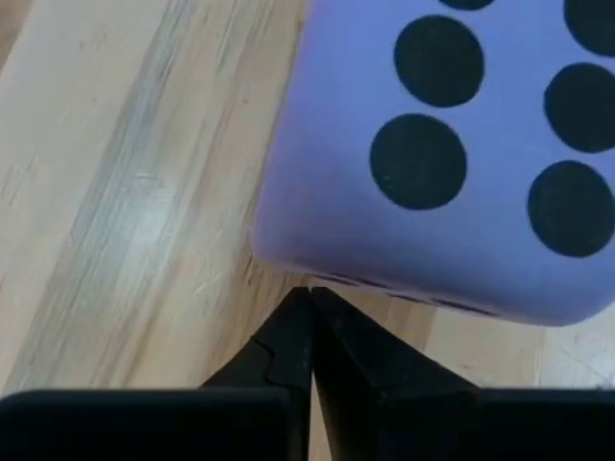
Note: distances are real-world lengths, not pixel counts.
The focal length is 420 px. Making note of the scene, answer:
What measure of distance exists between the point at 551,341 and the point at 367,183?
131 mm

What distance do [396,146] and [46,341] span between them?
0.13m

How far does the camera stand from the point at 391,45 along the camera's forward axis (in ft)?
0.23

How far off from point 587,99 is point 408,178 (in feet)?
0.12

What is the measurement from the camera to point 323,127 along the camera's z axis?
7.1cm

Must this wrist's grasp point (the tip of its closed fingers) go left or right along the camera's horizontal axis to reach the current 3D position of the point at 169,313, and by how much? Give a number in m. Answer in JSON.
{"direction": "left", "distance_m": 0.049}

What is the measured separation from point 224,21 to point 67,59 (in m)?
0.06

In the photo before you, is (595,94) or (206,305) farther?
(206,305)

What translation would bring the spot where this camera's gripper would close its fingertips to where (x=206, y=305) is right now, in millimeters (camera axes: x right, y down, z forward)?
(-37, 6, 31)

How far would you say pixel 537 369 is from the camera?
0.16 meters

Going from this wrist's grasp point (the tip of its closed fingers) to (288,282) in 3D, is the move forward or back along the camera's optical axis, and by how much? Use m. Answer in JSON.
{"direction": "forward", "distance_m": 0.037}

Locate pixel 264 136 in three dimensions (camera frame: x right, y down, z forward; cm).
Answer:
(-1.6, -3.4, 15.1)

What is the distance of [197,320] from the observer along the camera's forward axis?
0.457 ft

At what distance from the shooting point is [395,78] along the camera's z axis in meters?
0.07

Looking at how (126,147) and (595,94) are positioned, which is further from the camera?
(126,147)

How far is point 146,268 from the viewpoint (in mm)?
138

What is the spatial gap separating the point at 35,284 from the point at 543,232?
14.5 centimetres

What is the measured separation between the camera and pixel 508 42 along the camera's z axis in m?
0.07

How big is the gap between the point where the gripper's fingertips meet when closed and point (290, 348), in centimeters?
4.0

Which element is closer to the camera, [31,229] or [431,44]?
[431,44]

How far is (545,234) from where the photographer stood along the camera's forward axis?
74mm

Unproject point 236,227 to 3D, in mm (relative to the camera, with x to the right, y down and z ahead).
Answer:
(-25, -1, 145)

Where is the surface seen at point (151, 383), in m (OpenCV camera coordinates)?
(-0.052, 0.051, 0.134)

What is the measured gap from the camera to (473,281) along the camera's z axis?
0.243 feet

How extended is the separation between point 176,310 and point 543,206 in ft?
0.36
